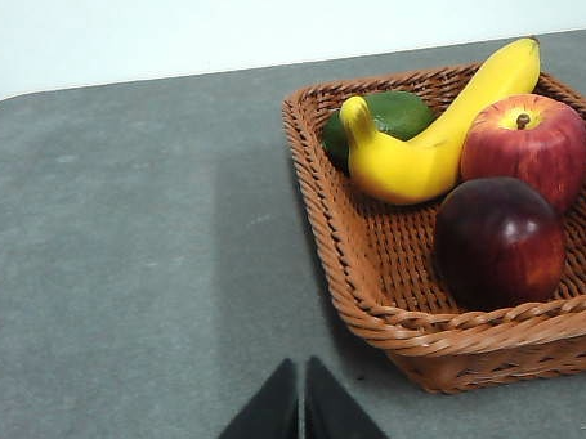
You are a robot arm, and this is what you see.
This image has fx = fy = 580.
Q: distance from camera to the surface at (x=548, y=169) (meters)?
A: 0.314
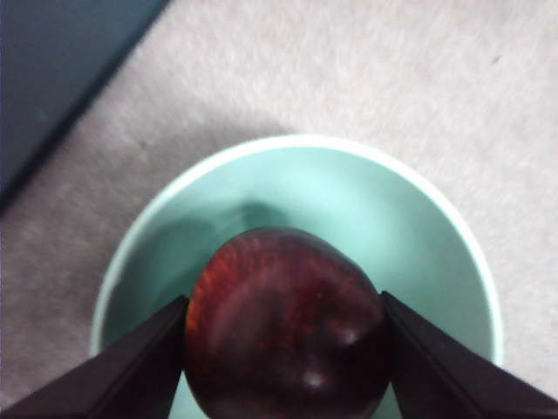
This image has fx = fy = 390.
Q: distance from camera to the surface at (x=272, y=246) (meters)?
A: 0.113
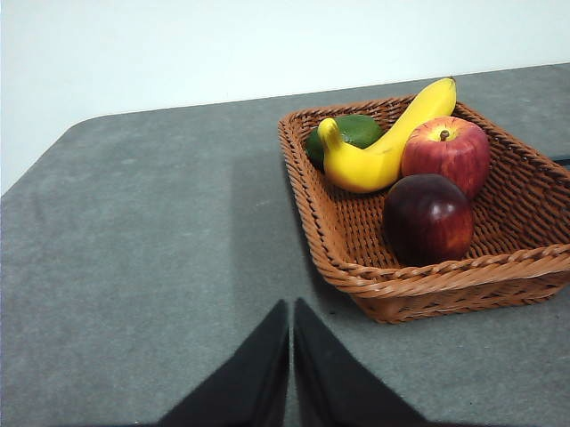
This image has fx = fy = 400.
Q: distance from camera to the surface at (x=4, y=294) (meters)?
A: 0.317
